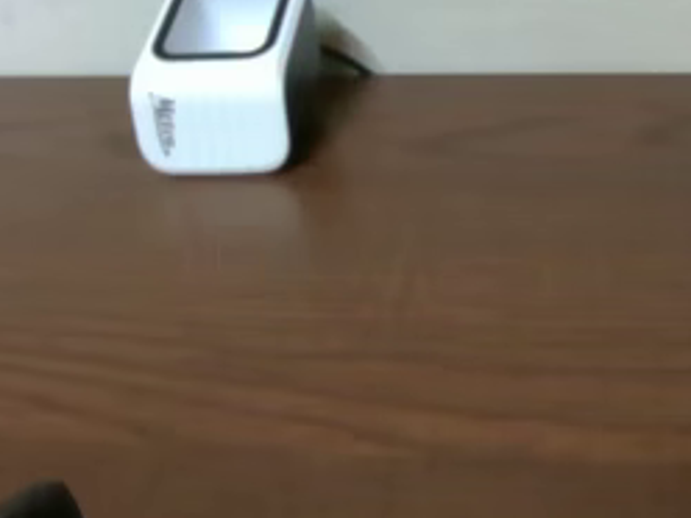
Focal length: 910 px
Which one's nearer, the point at <619, 355> or the point at <126, 343>?

The point at <619, 355>, it seems.

Which one's nearer, the point at <151, 460> or the point at <215, 279>?

The point at <151, 460>, it seems.

Which one's nearer, the point at <143, 352> or the point at <642, 458>?

The point at <642, 458>, it seems.

Q: distance between the point at <642, 458> and the point at <672, 207>?

I'd say 174 millimetres.

Give me the range from the camera to the point at <672, 207>.

Its depth is about 441 millimetres.

